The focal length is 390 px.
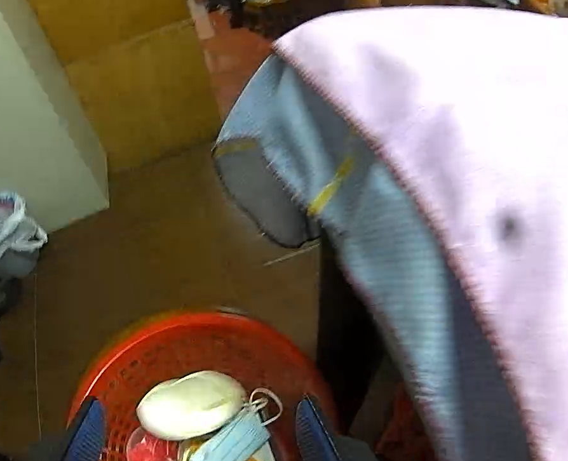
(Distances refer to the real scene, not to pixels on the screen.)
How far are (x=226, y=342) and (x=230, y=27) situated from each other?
127.14 inches

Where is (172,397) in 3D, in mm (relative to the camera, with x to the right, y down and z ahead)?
(-94, 144, 307)

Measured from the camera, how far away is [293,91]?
0.194m

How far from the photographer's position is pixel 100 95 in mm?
1360

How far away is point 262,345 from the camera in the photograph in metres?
0.312

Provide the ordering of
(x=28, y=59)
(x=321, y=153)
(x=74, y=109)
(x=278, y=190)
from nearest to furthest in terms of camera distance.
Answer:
(x=321, y=153)
(x=278, y=190)
(x=28, y=59)
(x=74, y=109)

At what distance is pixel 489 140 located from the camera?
11.9cm

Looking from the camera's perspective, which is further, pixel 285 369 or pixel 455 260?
pixel 285 369

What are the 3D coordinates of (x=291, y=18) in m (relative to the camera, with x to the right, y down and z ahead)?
(0.145, -1.727, 2.861)

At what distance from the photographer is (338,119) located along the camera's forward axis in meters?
0.168

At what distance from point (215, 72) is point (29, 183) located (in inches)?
59.86

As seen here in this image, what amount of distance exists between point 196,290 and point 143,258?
0.725 feet

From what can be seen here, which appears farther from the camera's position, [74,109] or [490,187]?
[74,109]

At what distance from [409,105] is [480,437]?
115mm

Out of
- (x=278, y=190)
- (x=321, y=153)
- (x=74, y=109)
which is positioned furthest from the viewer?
(x=74, y=109)

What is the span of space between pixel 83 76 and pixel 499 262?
155.4 centimetres

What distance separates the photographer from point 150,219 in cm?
124.3

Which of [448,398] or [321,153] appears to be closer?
[448,398]

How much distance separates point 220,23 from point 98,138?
2.188 metres

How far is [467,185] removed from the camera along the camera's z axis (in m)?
0.113

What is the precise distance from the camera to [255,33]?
2.774 m

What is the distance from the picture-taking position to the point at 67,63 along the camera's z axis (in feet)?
3.988

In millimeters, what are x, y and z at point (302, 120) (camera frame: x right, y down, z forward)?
(11, -54, 188)
